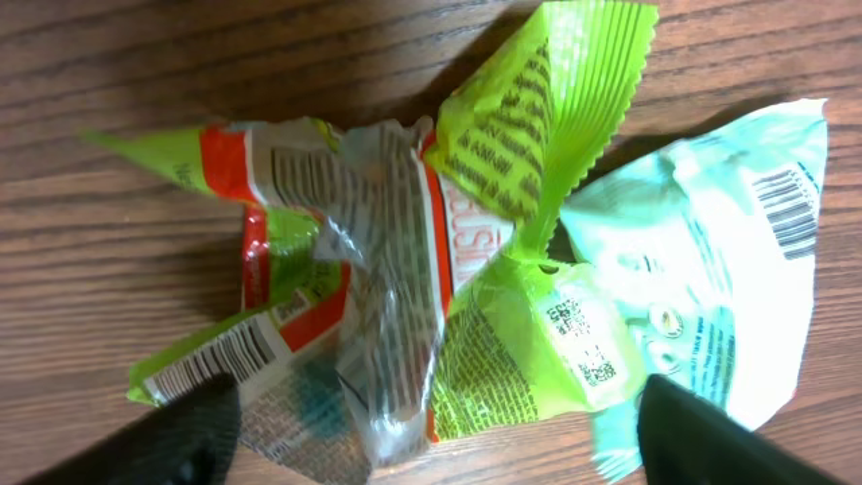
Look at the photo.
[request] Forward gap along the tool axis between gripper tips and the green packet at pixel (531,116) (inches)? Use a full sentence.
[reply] For the fingertips to be even with the green packet at pixel (531,116), the arm must advance 0.7 in.
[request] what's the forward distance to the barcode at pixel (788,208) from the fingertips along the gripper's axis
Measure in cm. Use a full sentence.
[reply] Moving straight along its axis, the tool tip reaches the level of the barcode at pixel (788,208) after 3.6 cm.
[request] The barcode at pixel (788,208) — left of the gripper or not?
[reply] nope
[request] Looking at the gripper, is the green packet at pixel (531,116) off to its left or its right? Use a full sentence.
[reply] In the photo, the green packet at pixel (531,116) is found to the right of the gripper.
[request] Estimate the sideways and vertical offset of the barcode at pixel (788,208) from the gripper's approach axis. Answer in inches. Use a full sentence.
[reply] In the gripper frame, pointing the fingers straight at the barcode at pixel (788,208) calls for a shift of 3.7 in right and 1.2 in up.
